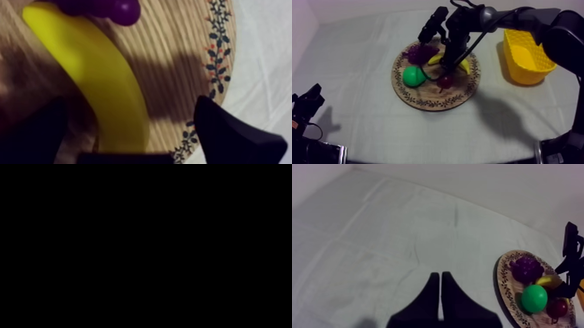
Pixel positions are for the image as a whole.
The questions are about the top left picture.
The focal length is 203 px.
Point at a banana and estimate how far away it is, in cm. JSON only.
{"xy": [98, 72], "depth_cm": 9.8}
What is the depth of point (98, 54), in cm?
9.7
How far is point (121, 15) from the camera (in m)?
0.097
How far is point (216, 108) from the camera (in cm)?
9.9
